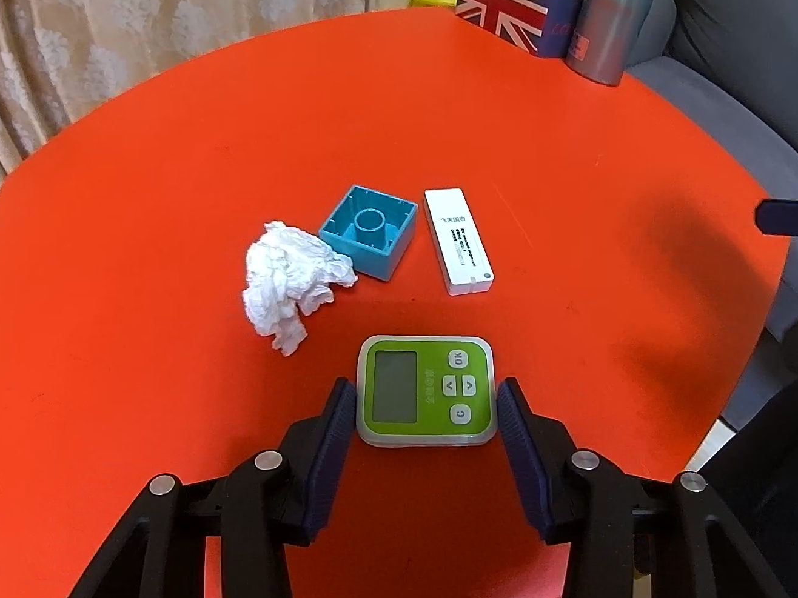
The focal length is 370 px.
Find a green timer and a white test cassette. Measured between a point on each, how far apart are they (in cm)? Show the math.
Green timer: pixel (425, 398), depth ~ 12.0 cm
White test cassette: pixel (457, 248), depth ~ 16.4 cm
Offset in the image plane ~ 5.7 cm
Depth offset = 16.4 - 12.0 = 4.4 cm
Total distance = sqrt(offset in the image plane**2 + depth offset**2) = sqrt(5.7**2 + 4.4**2) = 7.2 cm
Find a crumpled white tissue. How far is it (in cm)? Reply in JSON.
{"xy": [289, 282], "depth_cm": 12.8}
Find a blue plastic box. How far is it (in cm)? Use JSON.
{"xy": [370, 230], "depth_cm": 14.9}
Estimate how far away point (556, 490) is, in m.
0.070
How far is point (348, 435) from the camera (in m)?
0.106
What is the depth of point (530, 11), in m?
0.293
